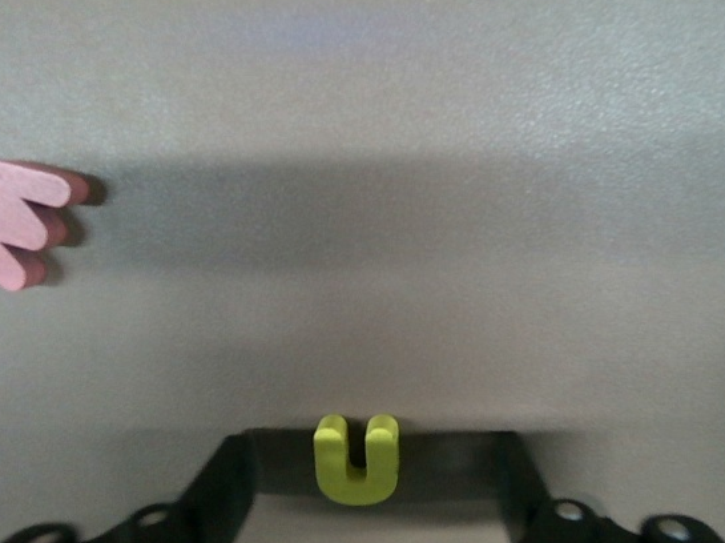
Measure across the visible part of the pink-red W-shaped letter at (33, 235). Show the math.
Real span ≈ 3.3 cm
Opposite edges: (33, 164), (33, 285)
Span in the image = 285 - 164 = 121 px
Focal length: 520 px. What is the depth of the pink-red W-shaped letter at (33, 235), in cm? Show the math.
Depth = focal length × real span / span in the image = 520 × 3.3 / 121 = 14.2 cm
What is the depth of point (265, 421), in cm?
14.9
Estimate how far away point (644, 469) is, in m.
0.146
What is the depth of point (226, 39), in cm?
12.9
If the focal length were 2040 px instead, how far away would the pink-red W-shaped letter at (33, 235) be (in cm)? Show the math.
Depth = focal length × real span / span in the image = 2040 × 3.3 / 121 = 55.6 cm
